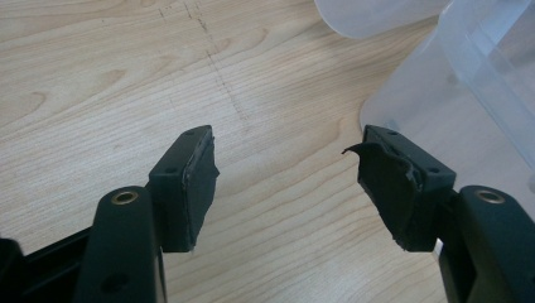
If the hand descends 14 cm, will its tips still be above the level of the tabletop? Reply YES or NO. NO
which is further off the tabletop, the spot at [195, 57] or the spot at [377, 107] It's the spot at [377, 107].
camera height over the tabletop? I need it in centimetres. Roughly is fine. It's 18 cm up.
